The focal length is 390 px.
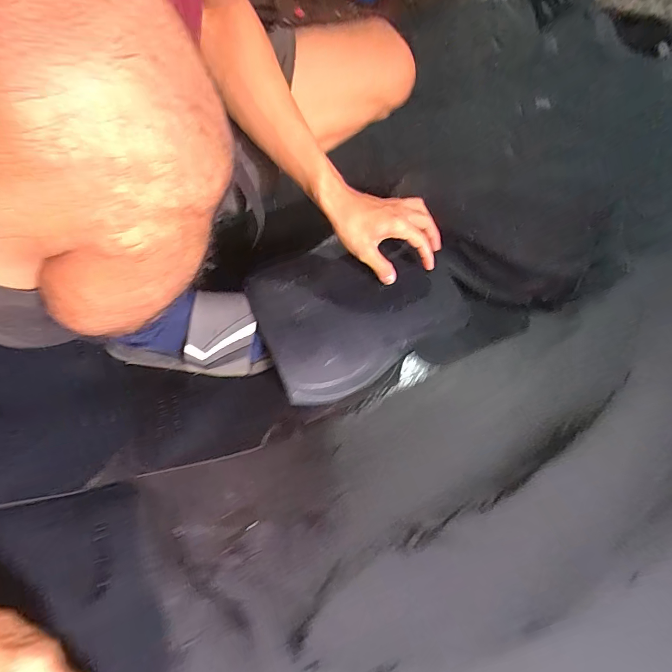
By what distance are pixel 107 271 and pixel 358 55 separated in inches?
18.99

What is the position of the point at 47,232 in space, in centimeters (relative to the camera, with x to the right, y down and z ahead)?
(-11.7, -4.2, 16.0)

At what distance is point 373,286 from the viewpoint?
52.3 centimetres

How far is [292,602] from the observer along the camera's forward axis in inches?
14.89

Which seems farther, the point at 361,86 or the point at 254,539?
the point at 361,86

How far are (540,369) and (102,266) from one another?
1.503 ft

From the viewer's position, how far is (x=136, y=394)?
1.558 ft

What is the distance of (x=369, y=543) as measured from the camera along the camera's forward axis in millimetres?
402

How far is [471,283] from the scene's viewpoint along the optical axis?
1.803 feet

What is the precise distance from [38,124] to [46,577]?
40.3 centimetres

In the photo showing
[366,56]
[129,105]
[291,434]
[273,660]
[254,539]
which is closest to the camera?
[129,105]

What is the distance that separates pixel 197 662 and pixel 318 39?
699mm

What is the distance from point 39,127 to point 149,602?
0.396m

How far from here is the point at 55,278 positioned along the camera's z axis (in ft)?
0.643

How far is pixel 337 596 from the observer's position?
38.0 centimetres

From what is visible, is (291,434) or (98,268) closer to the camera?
(98,268)

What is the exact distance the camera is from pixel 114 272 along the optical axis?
0.626 feet

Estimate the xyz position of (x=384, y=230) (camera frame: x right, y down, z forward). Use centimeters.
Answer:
(5.6, -12.3, 45.8)

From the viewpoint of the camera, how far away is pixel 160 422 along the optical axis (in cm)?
46.8

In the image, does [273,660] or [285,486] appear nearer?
[273,660]

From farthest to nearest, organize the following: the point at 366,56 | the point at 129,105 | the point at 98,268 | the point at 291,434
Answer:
1. the point at 366,56
2. the point at 291,434
3. the point at 98,268
4. the point at 129,105

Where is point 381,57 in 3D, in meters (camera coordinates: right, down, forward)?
(0.058, -0.357, 0.505)

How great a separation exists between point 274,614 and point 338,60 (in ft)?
2.116
